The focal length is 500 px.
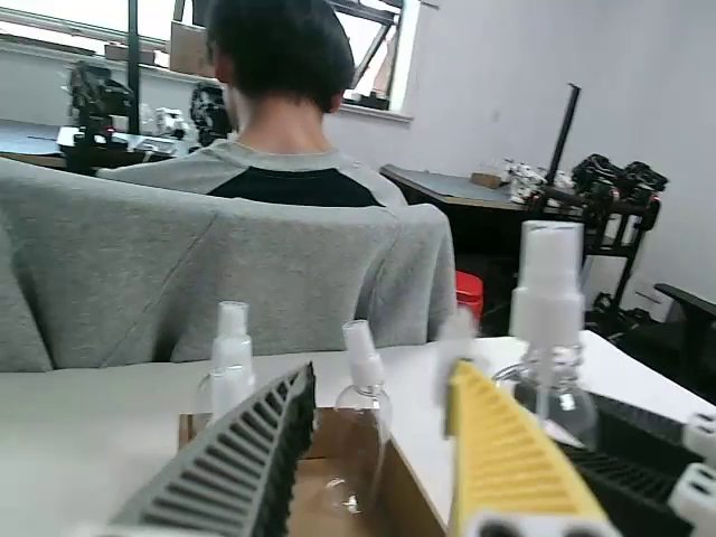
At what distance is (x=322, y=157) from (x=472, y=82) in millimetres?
2566

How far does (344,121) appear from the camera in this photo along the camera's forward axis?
9.104ft

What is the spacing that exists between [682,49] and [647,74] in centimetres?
20.7

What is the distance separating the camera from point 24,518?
359mm

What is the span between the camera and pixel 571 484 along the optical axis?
0.266 ft

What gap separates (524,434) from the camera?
3.70 inches

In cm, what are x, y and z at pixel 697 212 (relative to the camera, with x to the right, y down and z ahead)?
(163.5, -28.5, 244.8)

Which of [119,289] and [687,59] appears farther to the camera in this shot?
[687,59]

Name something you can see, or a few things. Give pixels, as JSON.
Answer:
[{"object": "held bottle", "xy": [548, 337]}]

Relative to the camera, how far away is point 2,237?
470 millimetres

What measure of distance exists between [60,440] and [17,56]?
7.380ft

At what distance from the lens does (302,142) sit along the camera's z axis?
0.661 m

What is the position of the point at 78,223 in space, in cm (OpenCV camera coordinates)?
(-27.2, -4.6, 49.2)

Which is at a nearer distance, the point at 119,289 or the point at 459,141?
the point at 119,289

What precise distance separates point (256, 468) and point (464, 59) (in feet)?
10.211

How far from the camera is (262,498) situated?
0.084m

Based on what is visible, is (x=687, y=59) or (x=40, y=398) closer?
(x=40, y=398)

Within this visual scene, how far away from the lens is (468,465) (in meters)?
0.087
